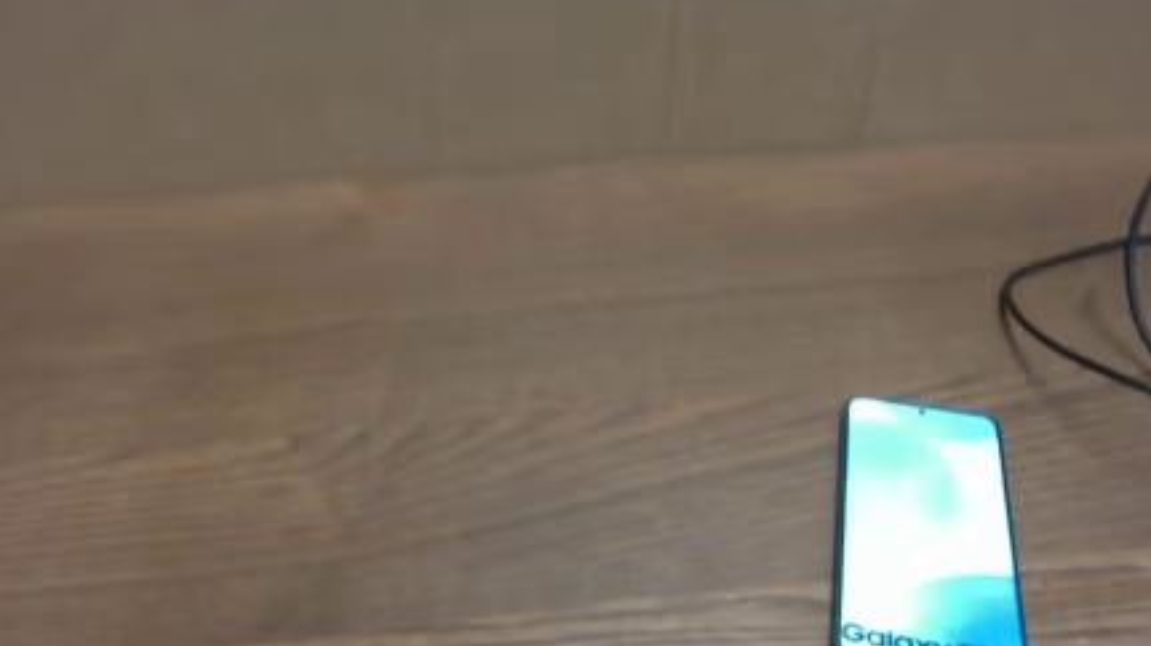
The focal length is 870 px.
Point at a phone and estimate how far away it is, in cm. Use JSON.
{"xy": [925, 559], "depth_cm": 38.1}
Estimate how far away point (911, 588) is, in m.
0.371
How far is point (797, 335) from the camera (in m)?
0.499
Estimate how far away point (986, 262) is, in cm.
54.3
